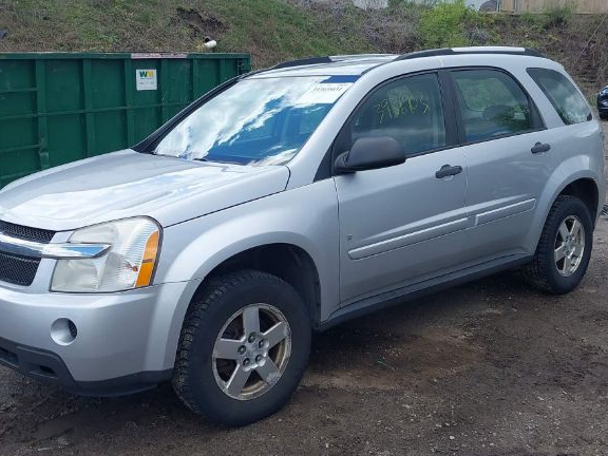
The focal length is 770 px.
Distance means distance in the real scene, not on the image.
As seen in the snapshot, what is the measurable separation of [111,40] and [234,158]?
51.1 feet

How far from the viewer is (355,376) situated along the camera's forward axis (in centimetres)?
462

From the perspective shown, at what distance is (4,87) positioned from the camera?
8849mm

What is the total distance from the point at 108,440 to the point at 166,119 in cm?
746

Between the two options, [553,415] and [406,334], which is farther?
[406,334]

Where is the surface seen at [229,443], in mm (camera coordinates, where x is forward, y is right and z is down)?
(3778, -366, 1057)

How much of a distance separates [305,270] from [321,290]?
14cm

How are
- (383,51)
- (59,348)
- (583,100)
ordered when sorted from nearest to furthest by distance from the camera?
(59,348)
(583,100)
(383,51)

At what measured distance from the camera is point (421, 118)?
4.92 meters

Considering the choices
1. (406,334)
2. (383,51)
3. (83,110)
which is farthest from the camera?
(383,51)

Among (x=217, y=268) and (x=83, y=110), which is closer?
(x=217, y=268)

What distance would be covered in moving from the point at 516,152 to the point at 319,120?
1.69 meters

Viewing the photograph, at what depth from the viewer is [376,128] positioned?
4622 millimetres

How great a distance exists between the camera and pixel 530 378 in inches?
183

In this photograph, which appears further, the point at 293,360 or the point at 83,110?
the point at 83,110

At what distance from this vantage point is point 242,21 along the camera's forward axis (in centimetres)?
2289

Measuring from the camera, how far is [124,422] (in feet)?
13.2

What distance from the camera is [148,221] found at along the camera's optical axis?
11.6ft

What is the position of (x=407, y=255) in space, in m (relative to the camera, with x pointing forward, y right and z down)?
(4.66, 0.62, 0.17)

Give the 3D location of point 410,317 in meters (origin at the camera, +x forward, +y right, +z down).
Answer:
(5.66, 0.77, 0.65)

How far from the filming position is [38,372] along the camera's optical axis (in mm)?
3564

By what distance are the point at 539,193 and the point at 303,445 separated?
282 cm

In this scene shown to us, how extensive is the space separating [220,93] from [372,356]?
208cm
